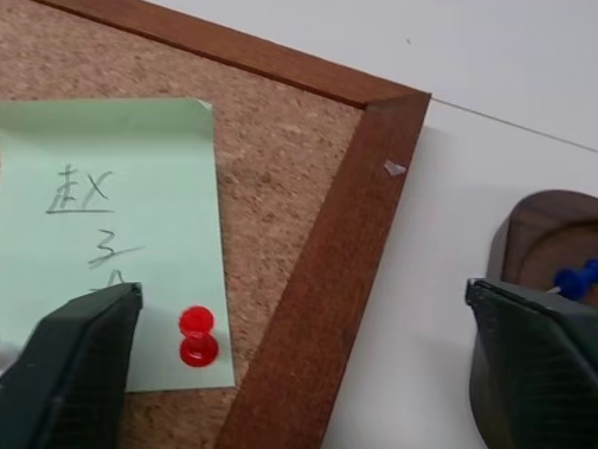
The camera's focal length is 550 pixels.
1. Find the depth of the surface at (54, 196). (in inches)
4.9
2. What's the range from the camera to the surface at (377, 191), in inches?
5.7
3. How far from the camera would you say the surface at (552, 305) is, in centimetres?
8.7
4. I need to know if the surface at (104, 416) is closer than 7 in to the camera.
Yes.
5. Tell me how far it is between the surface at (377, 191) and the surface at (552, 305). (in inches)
2.5
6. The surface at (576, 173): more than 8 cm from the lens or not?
Yes.
